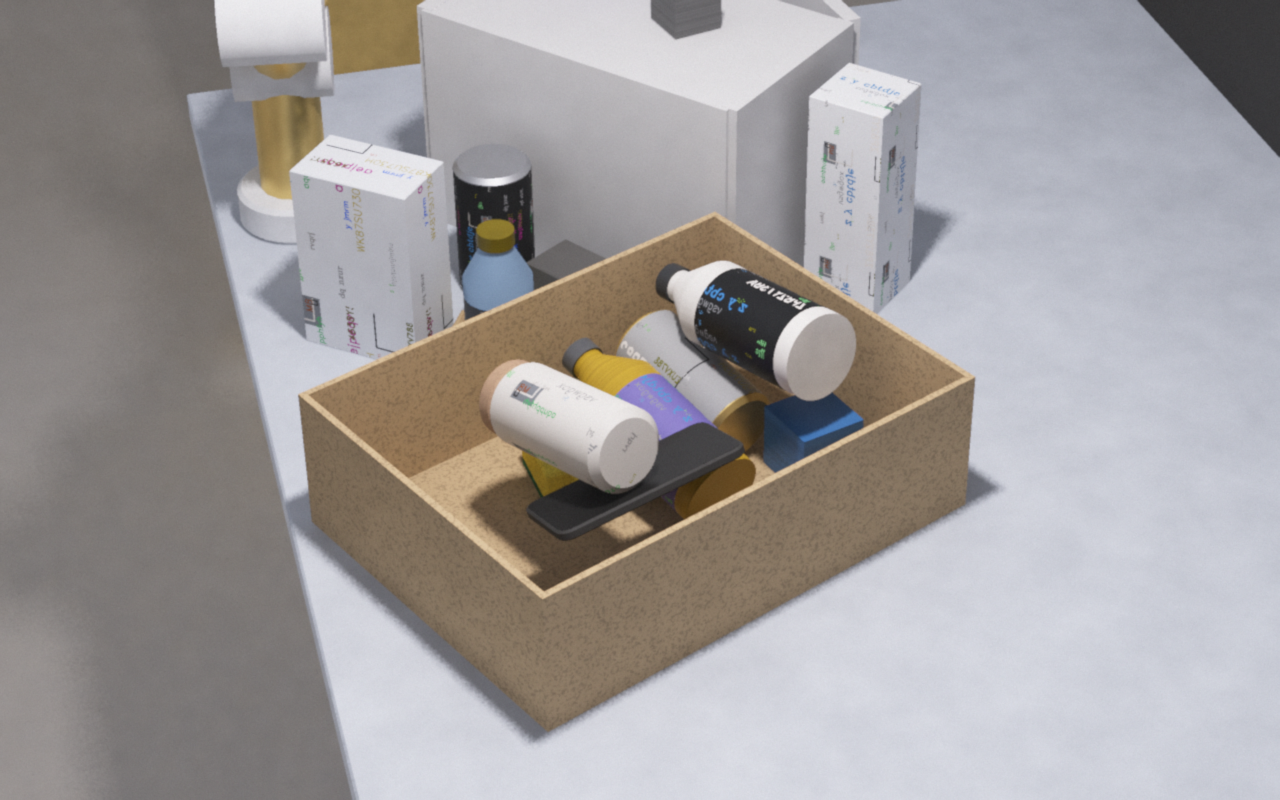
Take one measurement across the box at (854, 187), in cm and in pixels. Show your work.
Actual size ≈ 9.3 cm
Endpoints: (807, 185), (914, 191)
Size in pixels = √((914 − 807)² + (191 − 185)²) = 107 px
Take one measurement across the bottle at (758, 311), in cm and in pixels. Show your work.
Actual size ≈ 6.8 cm
Endpoints: (733, 363), (773, 282)
Size in pixels = √((773 − 733)² + (363 − 282)²) = 90 px
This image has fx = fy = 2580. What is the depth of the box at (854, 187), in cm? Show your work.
Distance from the camera = focal length × actual size / size in pixels = 2580 × 9.3 / 107 = 224.2 cm
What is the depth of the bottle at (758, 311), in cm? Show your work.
Distance from the camera = focal length × actual size / size in pixels = 2580 × 6.8 / 90 = 194.9 cm
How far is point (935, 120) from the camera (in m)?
2.455
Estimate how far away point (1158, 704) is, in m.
1.794
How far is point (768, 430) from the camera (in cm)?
199.4
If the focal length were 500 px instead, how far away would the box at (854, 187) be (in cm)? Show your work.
Distance from the camera = focal length × actual size / size in pixels = 500 × 9.3 / 107 = 43.5 cm
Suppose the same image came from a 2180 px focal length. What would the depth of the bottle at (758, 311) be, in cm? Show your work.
Distance from the camera = focal length × actual size / size in pixels = 2180 × 6.8 / 90 = 164.7 cm
